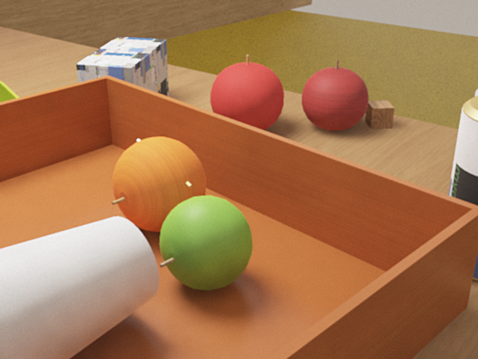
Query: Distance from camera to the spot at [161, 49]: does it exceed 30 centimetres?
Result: yes
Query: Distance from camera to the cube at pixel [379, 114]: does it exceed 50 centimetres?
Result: yes
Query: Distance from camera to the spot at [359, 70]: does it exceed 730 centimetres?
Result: no
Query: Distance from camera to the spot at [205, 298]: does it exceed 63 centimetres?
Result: no
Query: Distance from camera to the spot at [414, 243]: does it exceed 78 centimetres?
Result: no
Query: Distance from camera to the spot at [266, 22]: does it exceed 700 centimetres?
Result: no
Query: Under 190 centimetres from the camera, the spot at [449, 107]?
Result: no
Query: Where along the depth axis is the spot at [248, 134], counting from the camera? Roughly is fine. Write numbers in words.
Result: fifty-two centimetres
